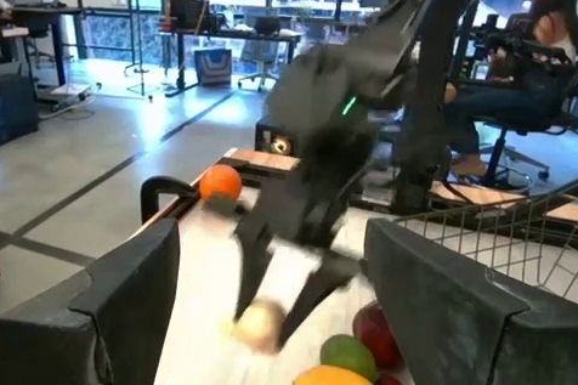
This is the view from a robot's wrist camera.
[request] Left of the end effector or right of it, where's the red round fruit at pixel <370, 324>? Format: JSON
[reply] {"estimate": "right"}
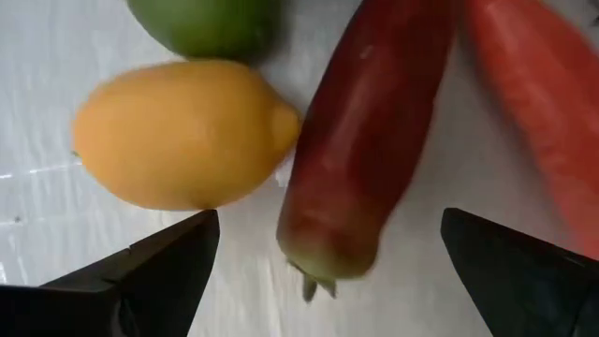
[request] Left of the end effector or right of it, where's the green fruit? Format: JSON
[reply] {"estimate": "left"}
